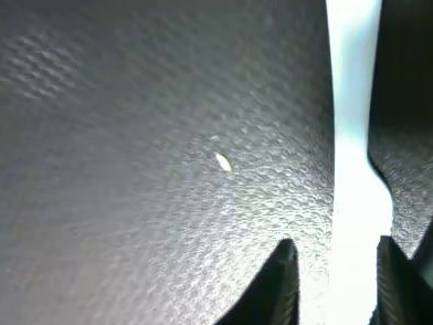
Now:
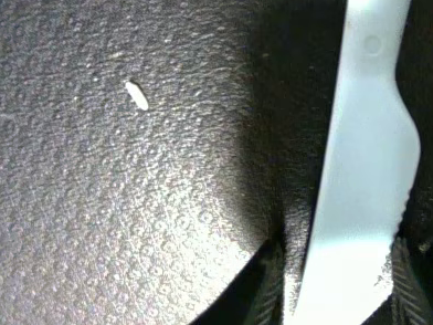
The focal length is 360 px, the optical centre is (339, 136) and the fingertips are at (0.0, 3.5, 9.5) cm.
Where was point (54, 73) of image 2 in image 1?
[174, 147]
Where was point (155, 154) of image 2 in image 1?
[228, 198]
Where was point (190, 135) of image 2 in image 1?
[251, 187]
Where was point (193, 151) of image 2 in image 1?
[252, 198]
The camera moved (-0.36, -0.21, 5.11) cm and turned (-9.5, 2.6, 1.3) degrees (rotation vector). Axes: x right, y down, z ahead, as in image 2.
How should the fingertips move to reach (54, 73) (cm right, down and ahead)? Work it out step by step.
Same point in image 1: (174, 147)
Lens distortion: small
Without the rotation = (174, 147) rotated by (9.5, -2.6, -1.3) degrees = (152, 91)
Shift in x = 152 − 54 = 98 px
Pixels from centre = 152 − 339 = -187 px
Depth = (focal length × move right − pixels from centre × move ahead) / shift = (360 × (-0.36) − (-187) × 5.11) / 98 = (-129.6 − (-955.57)) / 98 = 825.97 / 98 = 8.4 cm
Right of the camera = (x − centre x) × depth / focal length = (54 − 339) × 8.4 / 360 = -6.7 cm
Down from the camera = (y − centre y) × depth / focal length = (73 − 136) × 8.4 / 360 = -1.5 cm
Offset = (right, down, depth) − fingertips = (-6.7, -1.5, 8.4) − (0.0, 3.5, 9.5) = (-6.7, -5.0, -1.1) cm
Between the fingers? no
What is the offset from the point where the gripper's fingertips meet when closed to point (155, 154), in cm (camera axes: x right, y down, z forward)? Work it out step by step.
Same point in image 1: (228, 198)
Lens distortion: small
Without the rotation = (228, 198) rotated by (9.5, -2.6, -1.3) degrees = (212, 141)
Shift in x = 212 − 155 = 57 px
Pixels from centre = 212 − 339 = -127 px
Depth = (focal length × move right − pixels from centre × move ahead) / shift = (360 × (-0.36) − (-127) × 5.11) / 57 = (-129.6 − (-648.97)) / 57 = 519.37 / 57 = 9.1 cm
Right of the camera = (x − centre x) × depth / focal length = (155 − 339) × 9.1 / 360 = -4.7 cm
Down from the camera = (y − centre y) × depth / focal length = (154 − 136) × 9.1 / 360 = 0.5 cm
Offset = (right, down, depth) − fingertips = (-4.7, 0.5, 9.1) − (0.0, 3.5, 9.5) = (-4.7, -3.0, -0.4) cm
Between the fingers? no
